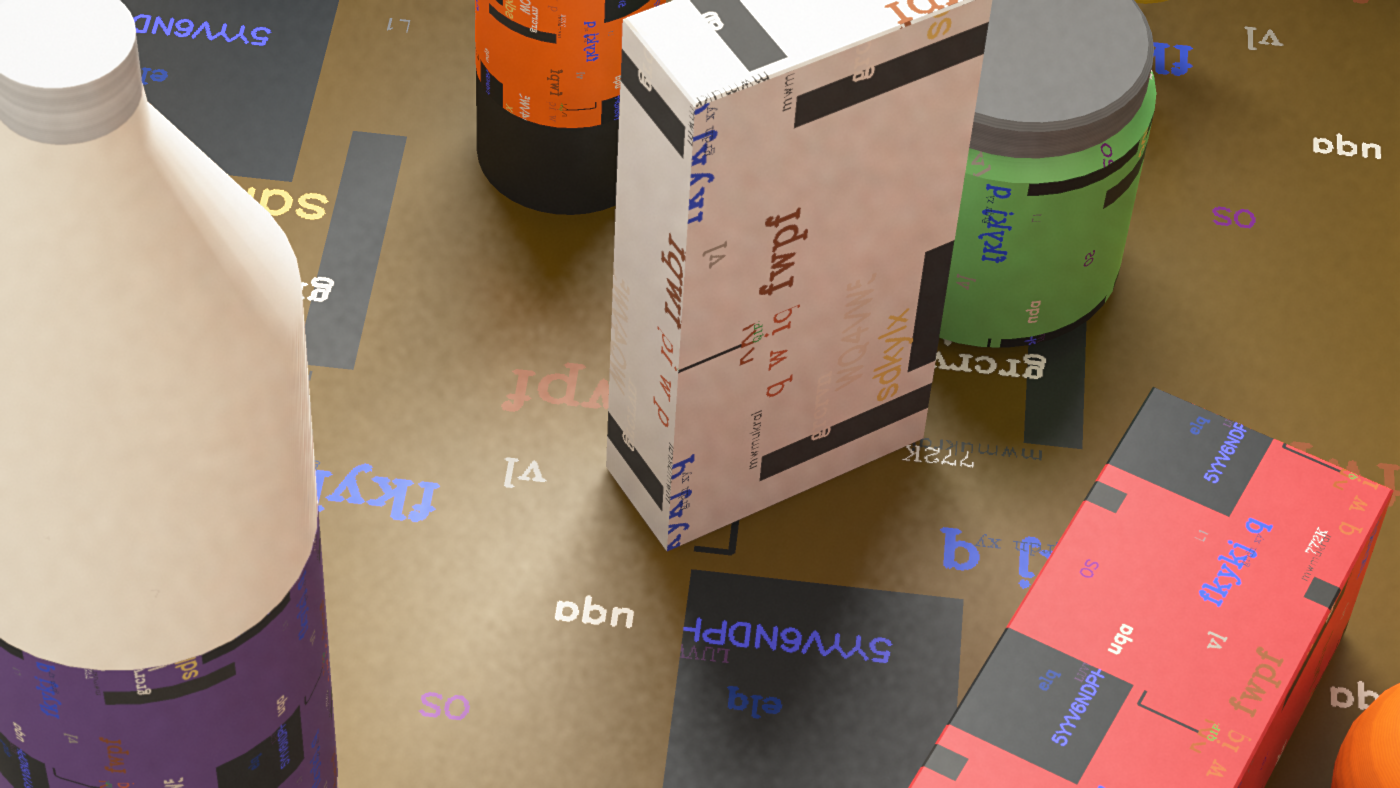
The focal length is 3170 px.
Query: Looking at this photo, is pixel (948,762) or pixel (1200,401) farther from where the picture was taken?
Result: pixel (1200,401)
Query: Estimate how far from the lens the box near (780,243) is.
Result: ~86 centimeters
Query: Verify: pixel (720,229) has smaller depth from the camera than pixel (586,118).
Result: yes
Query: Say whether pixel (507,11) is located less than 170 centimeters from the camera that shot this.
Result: yes
